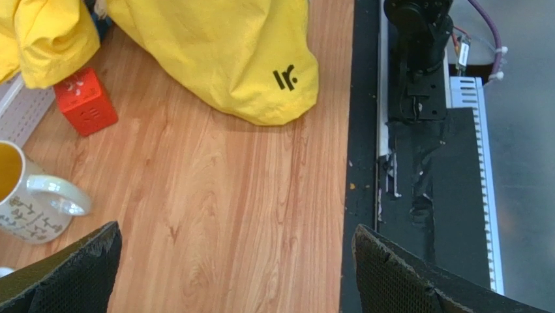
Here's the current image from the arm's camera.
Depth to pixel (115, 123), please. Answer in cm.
Around 59.3 centimetres.
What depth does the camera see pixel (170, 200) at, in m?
Its depth is about 0.531 metres.
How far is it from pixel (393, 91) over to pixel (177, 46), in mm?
Close to 289 millimetres.
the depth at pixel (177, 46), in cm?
Somewhere near 54.1 centimetres.
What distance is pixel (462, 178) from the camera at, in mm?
Depth: 521 millimetres.
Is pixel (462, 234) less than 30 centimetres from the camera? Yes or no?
no
